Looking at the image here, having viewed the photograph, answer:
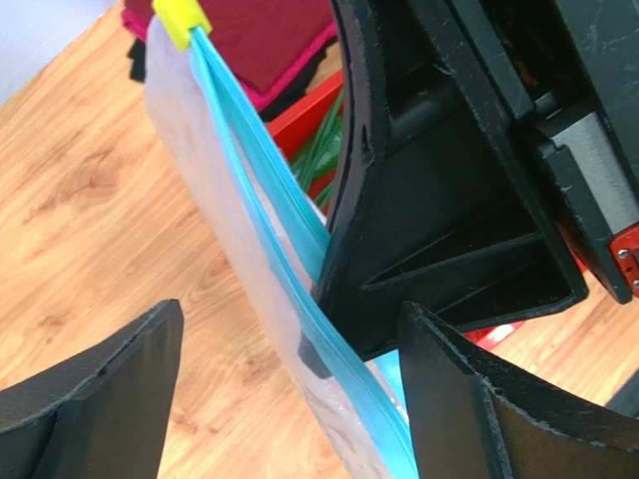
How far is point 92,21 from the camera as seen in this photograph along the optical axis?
631mm

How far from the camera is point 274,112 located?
59.2cm

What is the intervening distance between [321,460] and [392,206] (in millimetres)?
468

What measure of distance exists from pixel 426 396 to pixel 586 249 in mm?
47

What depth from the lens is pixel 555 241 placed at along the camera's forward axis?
4.86 inches

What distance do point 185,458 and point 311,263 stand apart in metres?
0.465

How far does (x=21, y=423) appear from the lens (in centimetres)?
6.2

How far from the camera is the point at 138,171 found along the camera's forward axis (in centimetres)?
59.8

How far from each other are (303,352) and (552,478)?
10.4 centimetres

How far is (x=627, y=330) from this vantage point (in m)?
0.559

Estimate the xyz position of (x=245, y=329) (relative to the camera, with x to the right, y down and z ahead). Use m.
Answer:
(-0.079, 0.095, 0.564)

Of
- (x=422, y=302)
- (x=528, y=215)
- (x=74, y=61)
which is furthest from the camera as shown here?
(x=74, y=61)

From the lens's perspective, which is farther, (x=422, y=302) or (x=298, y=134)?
(x=298, y=134)

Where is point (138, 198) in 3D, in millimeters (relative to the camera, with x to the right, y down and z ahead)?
(-203, -46, 592)

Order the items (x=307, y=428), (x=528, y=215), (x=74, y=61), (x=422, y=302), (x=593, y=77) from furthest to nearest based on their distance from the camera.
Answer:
(x=74, y=61) → (x=307, y=428) → (x=422, y=302) → (x=528, y=215) → (x=593, y=77)

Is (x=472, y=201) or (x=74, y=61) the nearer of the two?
(x=472, y=201)

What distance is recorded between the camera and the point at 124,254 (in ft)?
1.905

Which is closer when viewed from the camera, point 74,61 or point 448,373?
point 448,373

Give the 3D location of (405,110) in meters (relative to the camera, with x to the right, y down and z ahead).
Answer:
(0.017, -0.026, 0.111)

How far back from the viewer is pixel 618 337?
21.97 inches

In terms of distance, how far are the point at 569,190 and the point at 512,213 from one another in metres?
0.025

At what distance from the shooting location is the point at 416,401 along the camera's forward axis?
0.127 m

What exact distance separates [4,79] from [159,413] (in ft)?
2.017
